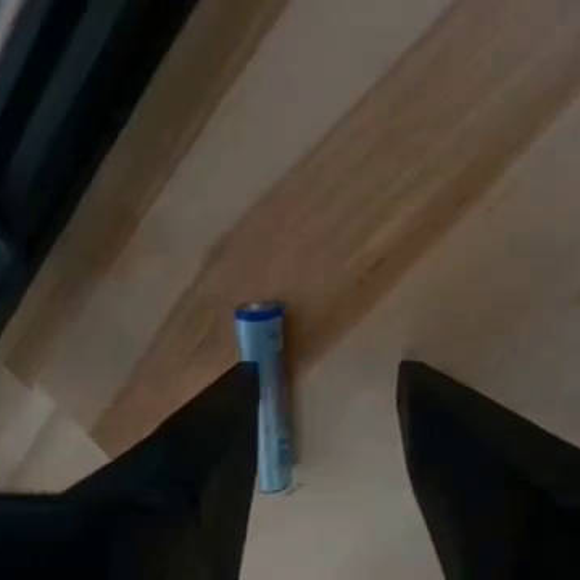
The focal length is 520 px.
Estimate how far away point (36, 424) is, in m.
0.147
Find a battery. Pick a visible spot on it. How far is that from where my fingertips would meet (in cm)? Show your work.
Where the fingertips would meet: at (324, 386), depth ≈ 11.0 cm
Battery: at (260, 314), depth ≈ 11.2 cm
Forward = object depth − fingertip depth = 11.2 − 11.0 = 0.2 cm
Right of the fingertips ≈ -1.3 cm
Down from the fingertips ≈ -1.5 cm
Total distance = √(forward² + right² + down²) = √(0.2² + (-1.3)² + (-1.5)²) = 2.0 cm
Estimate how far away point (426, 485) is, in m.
0.088
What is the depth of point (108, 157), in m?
0.117
